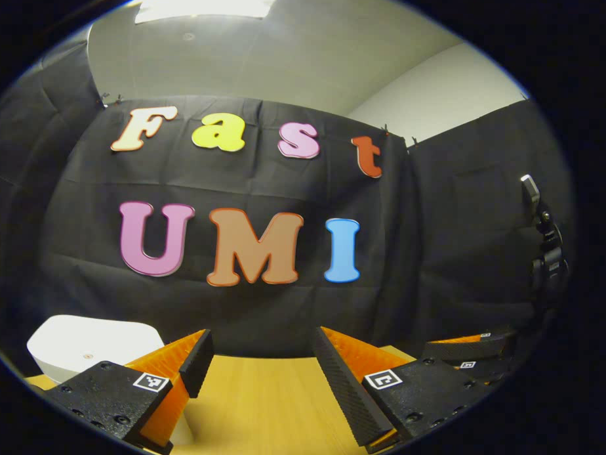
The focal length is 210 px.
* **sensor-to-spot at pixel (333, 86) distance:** 168.9 cm
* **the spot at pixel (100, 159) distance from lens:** 48.7 cm
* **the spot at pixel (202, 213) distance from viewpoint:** 61.3 cm
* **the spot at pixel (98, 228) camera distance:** 46.3 cm
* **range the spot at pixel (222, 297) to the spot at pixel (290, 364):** 36.8 cm
